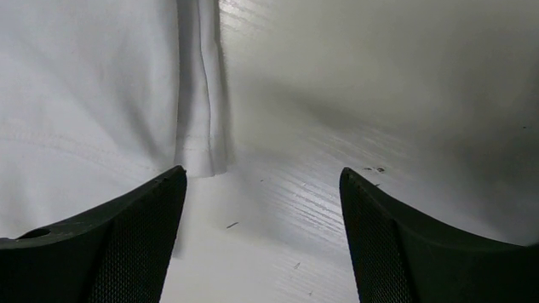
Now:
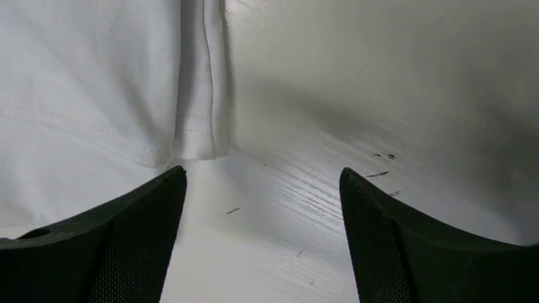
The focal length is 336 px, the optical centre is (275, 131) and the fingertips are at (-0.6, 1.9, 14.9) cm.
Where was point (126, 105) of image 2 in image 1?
[129, 128]
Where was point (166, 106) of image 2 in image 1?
[167, 129]
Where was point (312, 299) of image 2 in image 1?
out of view
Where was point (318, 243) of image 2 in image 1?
[314, 255]
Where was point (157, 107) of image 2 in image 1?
[158, 130]
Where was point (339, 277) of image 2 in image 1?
[336, 287]
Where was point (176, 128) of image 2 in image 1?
[176, 148]
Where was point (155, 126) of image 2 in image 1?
[157, 147]
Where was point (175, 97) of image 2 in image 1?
[175, 120]
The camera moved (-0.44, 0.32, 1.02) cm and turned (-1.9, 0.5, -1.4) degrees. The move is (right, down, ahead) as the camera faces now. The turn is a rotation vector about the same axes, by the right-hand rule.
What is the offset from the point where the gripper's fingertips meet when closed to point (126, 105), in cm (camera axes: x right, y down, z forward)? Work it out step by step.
Match in image 1: (129, 128)
Lens distortion: small
Without the rotation = (129, 128) rotated by (1.9, -0.5, 1.4) degrees = (126, 113)
Disparity in y = 113 - 105 = 8 px, too small to triangulate
Estimated depth ≈ 15.8 cm
Right of the camera = (x - centre x) * depth / focal length = (126 - 275) * 15.8 / 336 = -7.0 cm
Down from the camera = (y - centre y) * depth / focal length = (105 - 131) * 15.8 / 336 = -1.2 cm
Offset = (right, down, depth) - fingertips = (-7.0, -1.2, 15.8) - (-0.6, 1.9, 14.9) = (-6.4, -3.1, 0.9) cm
Would closing now pinch that exact spot? no
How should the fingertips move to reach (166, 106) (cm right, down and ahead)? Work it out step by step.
Match in image 1: (167, 129)
Lens distortion: small
Without the rotation = (167, 129) rotated by (1.9, -0.5, 1.4) degrees = (164, 115)
Disparity in y = 115 - 106 = 9 px, too small to triangulate
Estimated depth ≈ 15.7 cm
Right of the camera = (x - centre x) * depth / focal length = (166 - 275) * 15.7 / 336 = -5.1 cm
Down from the camera = (y - centre y) * depth / focal length = (106 - 131) * 15.7 / 336 = -1.2 cm
Offset = (right, down, depth) - fingertips = (-5.1, -1.2, 15.7) - (-0.6, 1.9, 14.9) = (-4.5, -3.1, 0.8) cm
Would closing now pinch that exact spot? no
